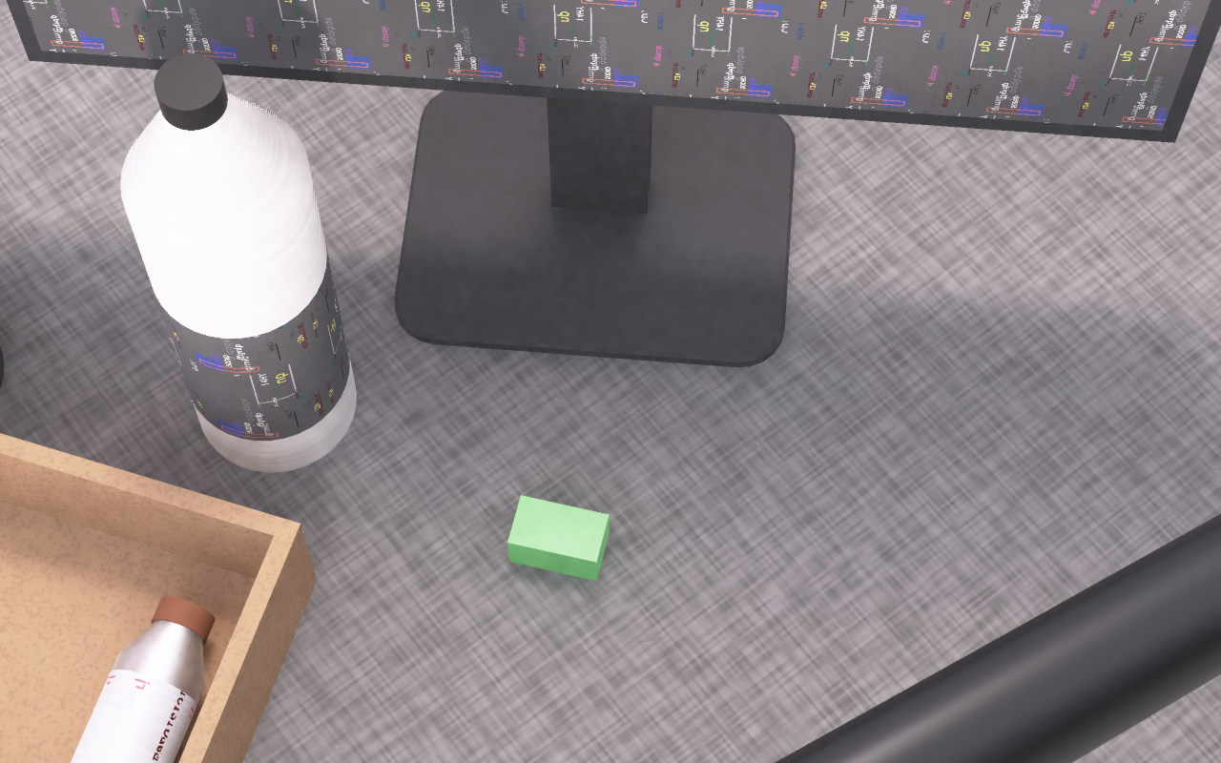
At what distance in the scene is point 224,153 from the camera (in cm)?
106.2

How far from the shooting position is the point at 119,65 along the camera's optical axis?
1.254 m

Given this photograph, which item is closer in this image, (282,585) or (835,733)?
(835,733)

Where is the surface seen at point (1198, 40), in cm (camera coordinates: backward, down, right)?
(-115.4, -16.6, 28.5)

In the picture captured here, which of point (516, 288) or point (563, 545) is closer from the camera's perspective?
point (563, 545)

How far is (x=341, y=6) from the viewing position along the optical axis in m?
1.188

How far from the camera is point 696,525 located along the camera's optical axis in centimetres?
128.3

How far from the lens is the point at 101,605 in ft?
4.128

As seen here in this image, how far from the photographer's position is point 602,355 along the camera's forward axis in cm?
132.5

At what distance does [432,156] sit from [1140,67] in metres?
0.418

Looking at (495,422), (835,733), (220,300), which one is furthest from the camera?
(495,422)

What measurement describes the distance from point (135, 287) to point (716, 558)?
1.203ft

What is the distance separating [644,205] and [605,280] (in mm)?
50

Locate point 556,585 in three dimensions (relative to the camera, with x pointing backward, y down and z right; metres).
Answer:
(-1.267, 0.109, -0.029)

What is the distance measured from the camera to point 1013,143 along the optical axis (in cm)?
139.4

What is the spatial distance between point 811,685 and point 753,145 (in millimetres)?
328

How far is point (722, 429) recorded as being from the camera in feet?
4.293
